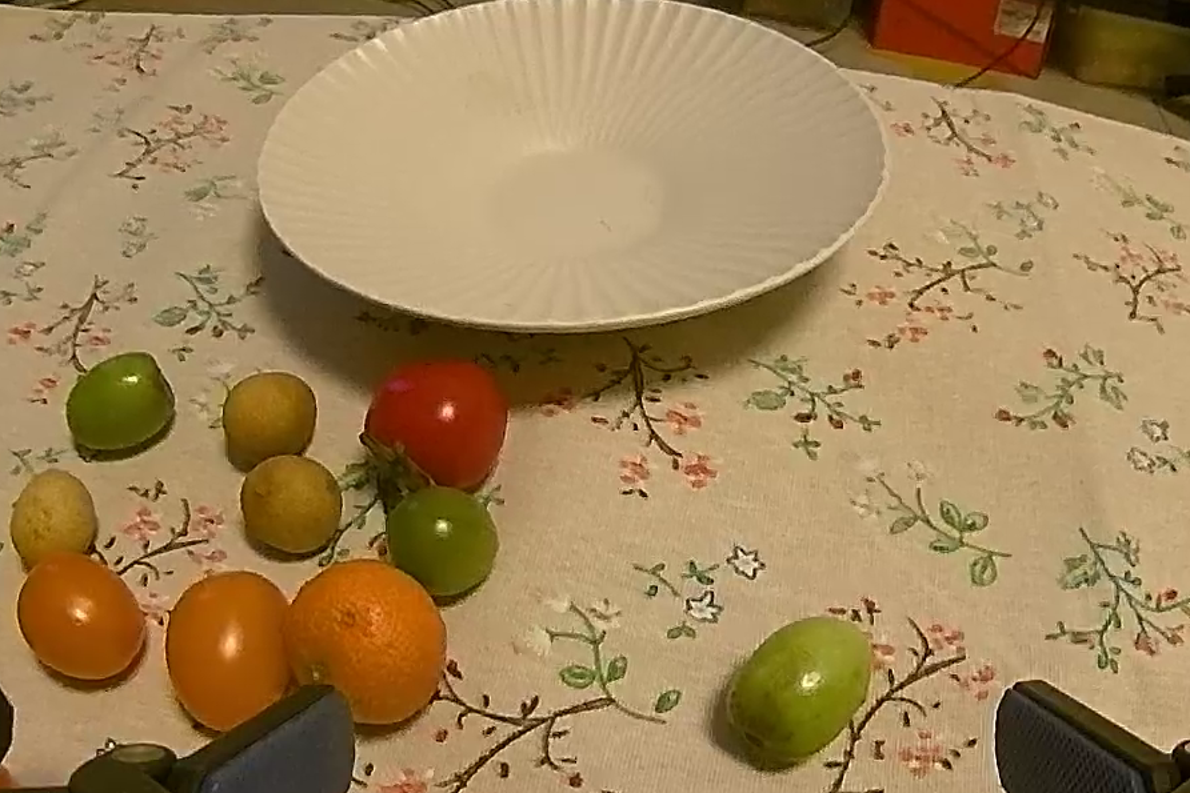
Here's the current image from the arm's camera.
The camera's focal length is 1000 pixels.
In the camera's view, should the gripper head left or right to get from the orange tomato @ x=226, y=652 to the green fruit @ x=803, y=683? right
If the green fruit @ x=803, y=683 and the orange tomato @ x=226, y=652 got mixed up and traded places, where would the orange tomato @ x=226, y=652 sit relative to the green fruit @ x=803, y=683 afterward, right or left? right
